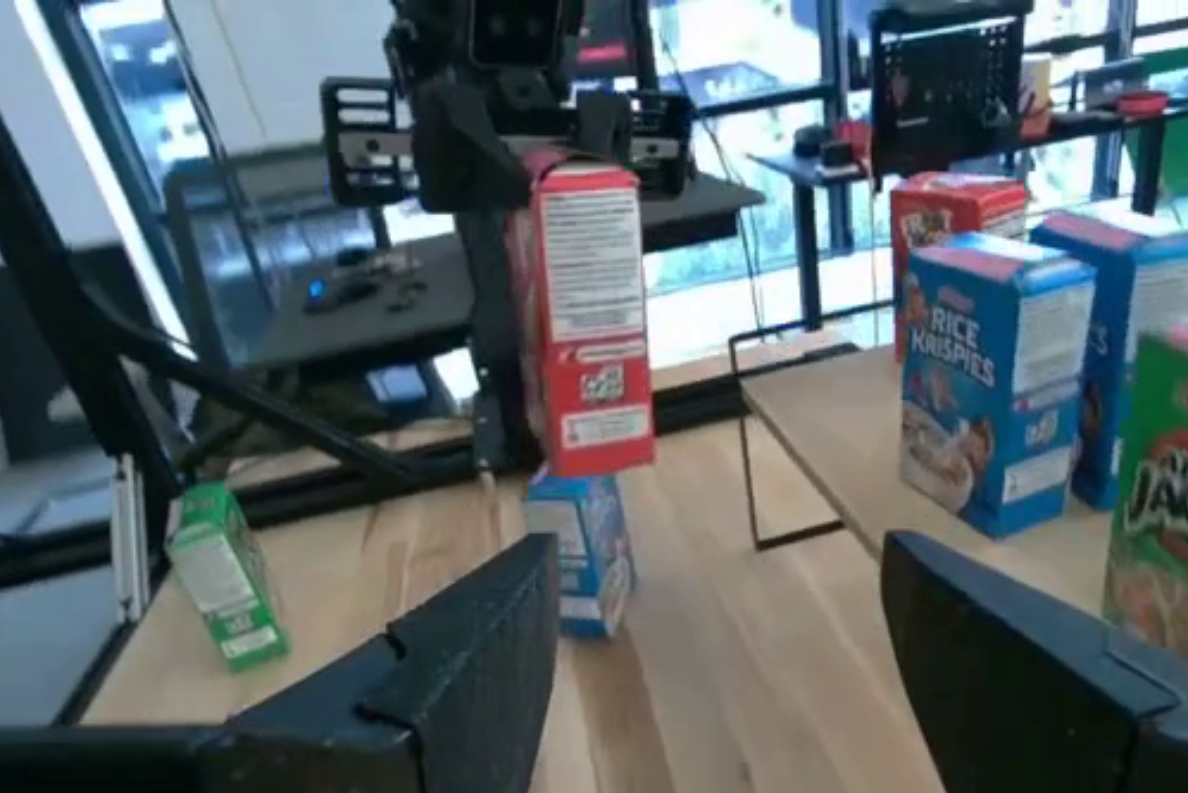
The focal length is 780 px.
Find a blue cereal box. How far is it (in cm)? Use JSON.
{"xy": [993, 289], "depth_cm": 31.2}
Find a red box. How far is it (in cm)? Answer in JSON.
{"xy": [577, 234], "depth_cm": 28.6}
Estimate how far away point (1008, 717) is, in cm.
7.4
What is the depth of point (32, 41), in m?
2.954
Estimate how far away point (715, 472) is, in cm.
74.4
